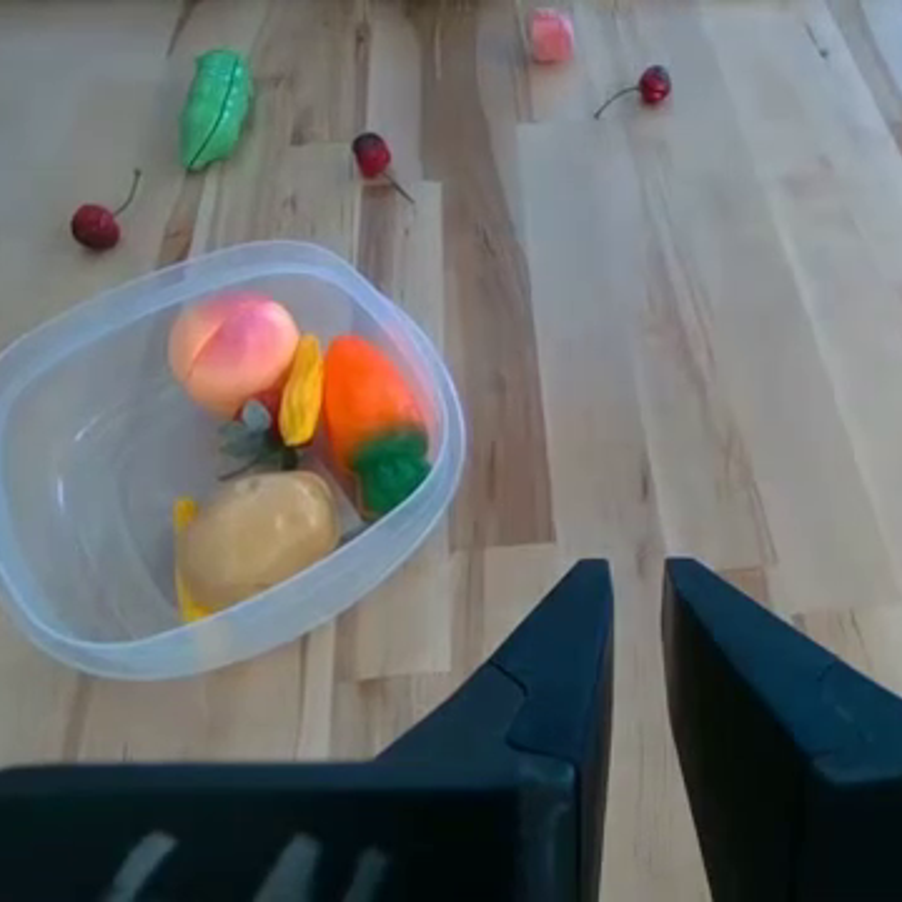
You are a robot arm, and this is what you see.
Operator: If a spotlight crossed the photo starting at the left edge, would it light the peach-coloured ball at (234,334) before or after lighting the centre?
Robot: before
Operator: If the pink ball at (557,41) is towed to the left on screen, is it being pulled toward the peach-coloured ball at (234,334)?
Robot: yes
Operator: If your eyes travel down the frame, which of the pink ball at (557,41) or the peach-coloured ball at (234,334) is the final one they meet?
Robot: the peach-coloured ball
